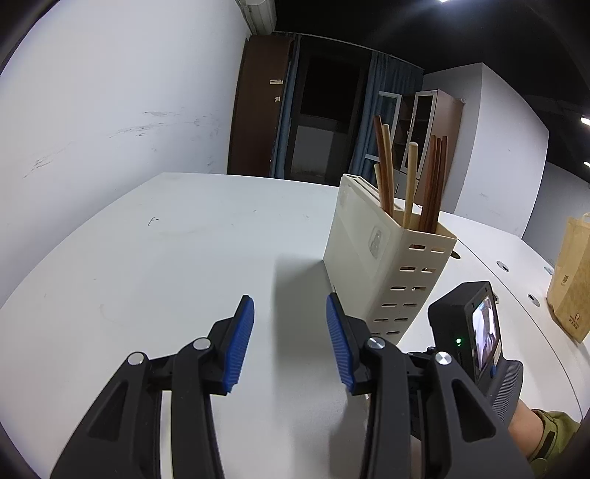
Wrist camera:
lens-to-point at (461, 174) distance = 6 ft
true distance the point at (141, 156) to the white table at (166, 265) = 2 ft
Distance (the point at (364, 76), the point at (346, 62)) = 1 ft
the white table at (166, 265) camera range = 1 ft
